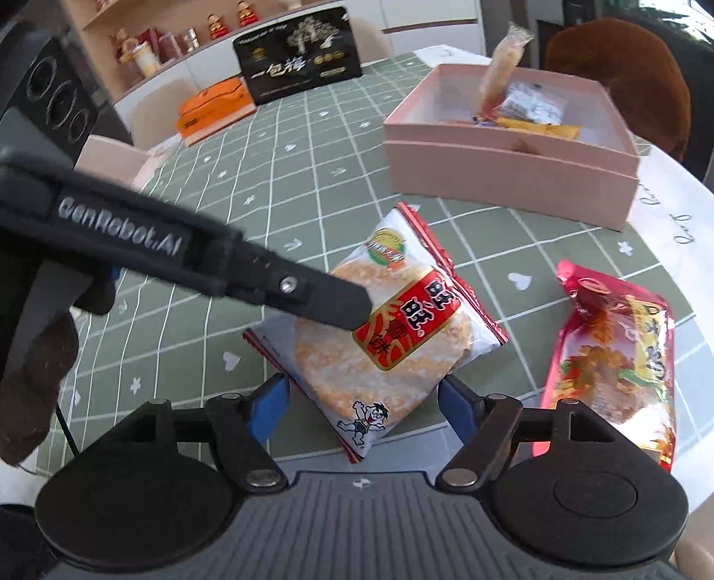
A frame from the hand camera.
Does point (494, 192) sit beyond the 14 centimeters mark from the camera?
yes
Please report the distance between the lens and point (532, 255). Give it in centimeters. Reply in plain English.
From the viewpoint of this photo, point (532, 255) is 21.0 centimeters away.
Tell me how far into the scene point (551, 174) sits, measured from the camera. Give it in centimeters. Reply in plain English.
In camera coordinates, point (551, 174) has a depth of 19.9 centimeters.
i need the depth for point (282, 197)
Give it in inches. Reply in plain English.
From where the picture was taken, point (282, 197) is about 12.8 inches away.
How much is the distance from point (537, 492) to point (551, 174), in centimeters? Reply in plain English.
The straight-line distance between point (537, 492) and point (551, 174) is 22.3 centimeters.
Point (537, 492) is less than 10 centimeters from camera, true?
yes
